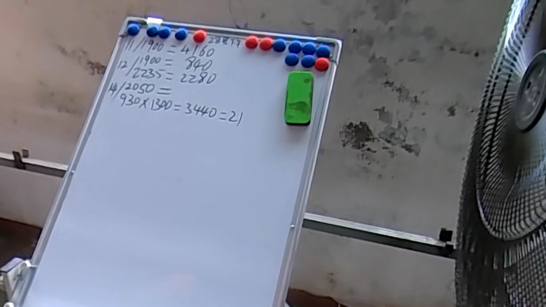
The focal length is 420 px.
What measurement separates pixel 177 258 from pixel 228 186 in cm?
17.8

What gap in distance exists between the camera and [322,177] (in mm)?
1499

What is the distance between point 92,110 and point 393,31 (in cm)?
86.9

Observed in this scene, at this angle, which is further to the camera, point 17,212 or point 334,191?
point 17,212

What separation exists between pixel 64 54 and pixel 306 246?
1.17 meters

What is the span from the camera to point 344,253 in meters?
1.62

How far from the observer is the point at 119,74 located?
925 mm

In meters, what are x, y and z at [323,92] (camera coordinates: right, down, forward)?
(0.100, -0.120, 0.837)

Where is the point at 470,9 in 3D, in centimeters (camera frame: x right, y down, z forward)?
(55.1, -40.1, 118.1)

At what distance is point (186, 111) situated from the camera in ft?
2.87

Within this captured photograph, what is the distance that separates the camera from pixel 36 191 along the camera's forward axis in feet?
6.15

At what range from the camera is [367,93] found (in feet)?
4.36

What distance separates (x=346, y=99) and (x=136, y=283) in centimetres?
81.7

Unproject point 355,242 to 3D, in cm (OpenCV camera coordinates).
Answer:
(30.6, 33.2, 157.9)

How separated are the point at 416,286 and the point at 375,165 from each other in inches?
20.16

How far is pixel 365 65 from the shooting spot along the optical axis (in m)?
1.29

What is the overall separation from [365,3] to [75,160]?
88.4 centimetres

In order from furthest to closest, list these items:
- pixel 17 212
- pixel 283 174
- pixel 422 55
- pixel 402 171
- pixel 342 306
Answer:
pixel 17 212
pixel 342 306
pixel 402 171
pixel 422 55
pixel 283 174

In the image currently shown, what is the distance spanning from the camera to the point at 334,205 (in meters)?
1.53

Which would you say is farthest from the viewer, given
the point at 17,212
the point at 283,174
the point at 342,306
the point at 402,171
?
the point at 17,212

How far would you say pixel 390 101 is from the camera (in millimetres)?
1338

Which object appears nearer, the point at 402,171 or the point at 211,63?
the point at 211,63

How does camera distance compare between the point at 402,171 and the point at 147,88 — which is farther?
the point at 402,171
